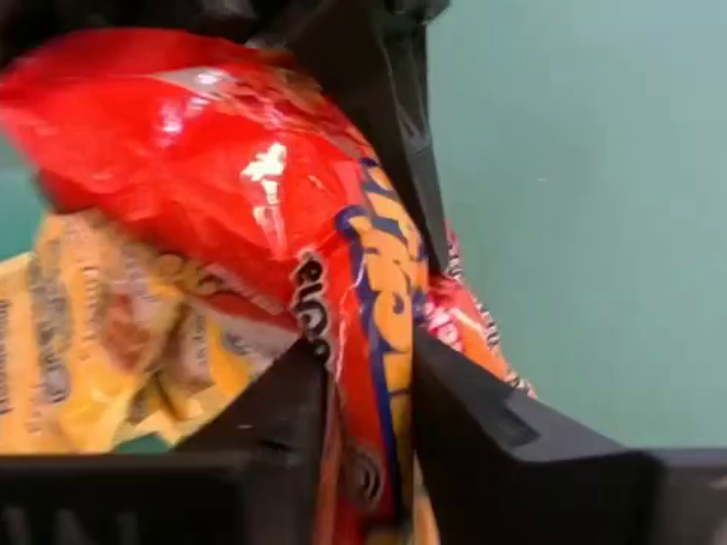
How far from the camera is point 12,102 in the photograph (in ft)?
0.340

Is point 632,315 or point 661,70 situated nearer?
point 632,315

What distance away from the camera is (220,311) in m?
0.119

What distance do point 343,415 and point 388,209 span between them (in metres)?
0.043

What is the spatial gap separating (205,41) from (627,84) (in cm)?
25.4

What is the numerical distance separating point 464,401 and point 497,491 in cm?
1.3

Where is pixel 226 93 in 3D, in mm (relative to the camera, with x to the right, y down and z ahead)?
(-31, -41, 111)

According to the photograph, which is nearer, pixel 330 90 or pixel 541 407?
pixel 541 407

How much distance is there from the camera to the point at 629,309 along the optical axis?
0.242 metres

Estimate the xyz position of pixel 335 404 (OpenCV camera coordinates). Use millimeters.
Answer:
(-5, 23, 85)

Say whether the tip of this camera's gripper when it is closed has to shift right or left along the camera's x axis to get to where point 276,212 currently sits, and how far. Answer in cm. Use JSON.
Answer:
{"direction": "left", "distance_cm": 2.1}

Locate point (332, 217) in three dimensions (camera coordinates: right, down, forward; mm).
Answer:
(-6, -11, 100)

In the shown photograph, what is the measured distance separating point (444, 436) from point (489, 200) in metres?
0.210

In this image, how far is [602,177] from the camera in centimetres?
26.8

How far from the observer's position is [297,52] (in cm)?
11.2

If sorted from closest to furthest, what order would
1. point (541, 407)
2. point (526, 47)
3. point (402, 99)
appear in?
point (541, 407)
point (402, 99)
point (526, 47)

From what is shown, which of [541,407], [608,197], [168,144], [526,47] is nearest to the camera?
[541,407]

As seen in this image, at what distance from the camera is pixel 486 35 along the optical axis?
315mm

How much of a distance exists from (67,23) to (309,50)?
2.27 inches

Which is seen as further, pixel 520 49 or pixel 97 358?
pixel 520 49

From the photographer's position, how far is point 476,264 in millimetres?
265

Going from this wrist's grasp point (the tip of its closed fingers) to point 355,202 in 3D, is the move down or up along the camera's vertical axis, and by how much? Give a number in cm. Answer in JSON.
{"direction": "up", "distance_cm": 3.4}

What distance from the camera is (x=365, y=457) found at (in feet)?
0.280

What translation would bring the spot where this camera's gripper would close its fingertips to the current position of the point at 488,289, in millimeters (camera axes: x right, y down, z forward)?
(60, -10, 150)

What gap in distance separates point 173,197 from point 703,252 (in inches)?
9.73

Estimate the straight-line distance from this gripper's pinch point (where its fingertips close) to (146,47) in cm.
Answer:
8.9

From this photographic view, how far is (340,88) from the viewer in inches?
4.65
